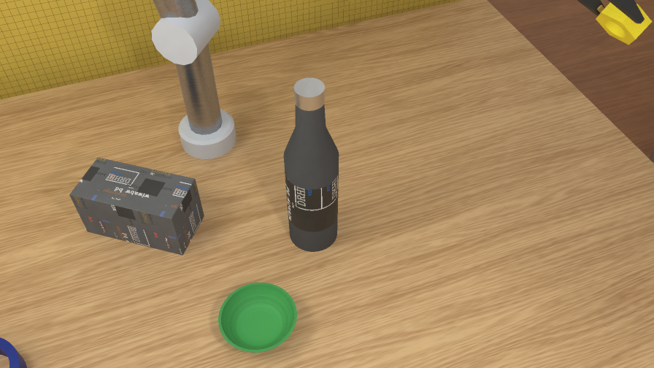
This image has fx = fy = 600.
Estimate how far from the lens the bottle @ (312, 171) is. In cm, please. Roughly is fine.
~63 cm
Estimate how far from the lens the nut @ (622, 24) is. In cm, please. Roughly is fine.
~53 cm
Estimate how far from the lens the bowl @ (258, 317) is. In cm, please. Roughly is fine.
~67 cm
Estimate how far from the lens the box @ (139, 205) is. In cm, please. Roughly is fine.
~69 cm
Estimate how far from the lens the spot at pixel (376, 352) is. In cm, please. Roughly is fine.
~65 cm
